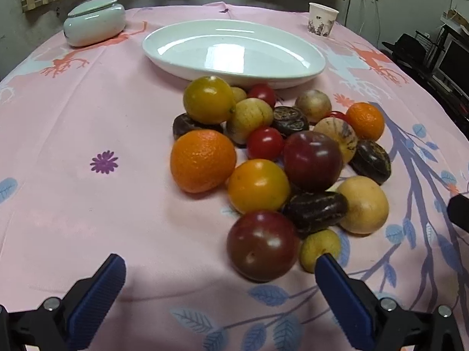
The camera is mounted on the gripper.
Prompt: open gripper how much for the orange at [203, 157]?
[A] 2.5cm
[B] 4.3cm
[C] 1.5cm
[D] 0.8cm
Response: [B] 4.3cm

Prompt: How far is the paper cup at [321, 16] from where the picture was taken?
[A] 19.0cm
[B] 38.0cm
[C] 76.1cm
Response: [B] 38.0cm

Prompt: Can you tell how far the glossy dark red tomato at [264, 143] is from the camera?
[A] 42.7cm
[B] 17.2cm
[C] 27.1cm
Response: [B] 17.2cm

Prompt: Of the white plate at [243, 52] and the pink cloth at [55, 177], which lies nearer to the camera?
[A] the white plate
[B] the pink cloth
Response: [B] the pink cloth

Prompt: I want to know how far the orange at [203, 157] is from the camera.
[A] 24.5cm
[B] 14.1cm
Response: [B] 14.1cm

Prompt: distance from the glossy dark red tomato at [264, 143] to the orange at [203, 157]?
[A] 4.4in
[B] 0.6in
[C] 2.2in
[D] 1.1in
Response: [C] 2.2in

